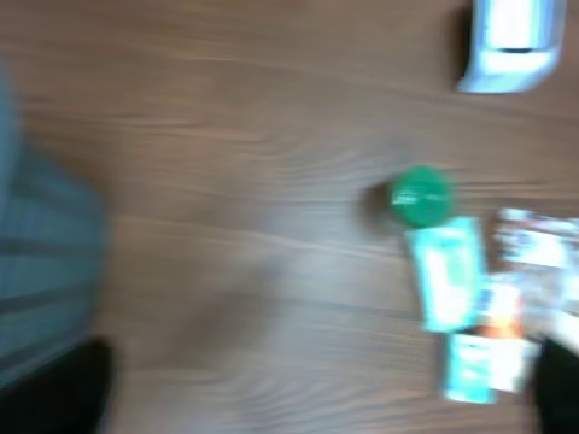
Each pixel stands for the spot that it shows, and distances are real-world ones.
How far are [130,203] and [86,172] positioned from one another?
0.062 meters

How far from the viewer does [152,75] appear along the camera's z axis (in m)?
0.483

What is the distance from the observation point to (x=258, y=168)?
1.570 feet

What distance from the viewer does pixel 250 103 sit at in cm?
48.8

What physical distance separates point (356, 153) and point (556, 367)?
0.419m

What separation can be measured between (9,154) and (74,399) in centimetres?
15.2

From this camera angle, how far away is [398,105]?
0.503 meters

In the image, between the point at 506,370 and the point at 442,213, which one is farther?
the point at 506,370

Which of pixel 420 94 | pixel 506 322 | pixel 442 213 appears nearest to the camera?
pixel 442 213

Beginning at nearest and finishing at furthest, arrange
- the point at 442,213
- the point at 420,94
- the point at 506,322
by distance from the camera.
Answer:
the point at 442,213, the point at 506,322, the point at 420,94

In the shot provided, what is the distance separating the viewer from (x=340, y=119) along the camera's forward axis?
0.494 m

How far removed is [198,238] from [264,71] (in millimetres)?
223

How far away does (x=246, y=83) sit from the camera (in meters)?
0.491

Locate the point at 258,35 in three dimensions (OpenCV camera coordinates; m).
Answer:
(-0.038, -0.231, 0.501)

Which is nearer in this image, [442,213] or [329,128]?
[442,213]

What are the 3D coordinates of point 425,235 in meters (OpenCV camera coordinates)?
(0.163, 0.022, 0.461)

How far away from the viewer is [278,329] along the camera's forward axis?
0.457m

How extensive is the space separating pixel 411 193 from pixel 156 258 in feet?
0.963

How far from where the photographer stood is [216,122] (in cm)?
48.2

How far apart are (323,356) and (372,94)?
332 millimetres

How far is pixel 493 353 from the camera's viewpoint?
0.447 meters

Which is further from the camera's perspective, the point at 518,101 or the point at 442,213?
the point at 518,101

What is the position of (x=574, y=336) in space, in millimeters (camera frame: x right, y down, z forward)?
(358, 151, 467)
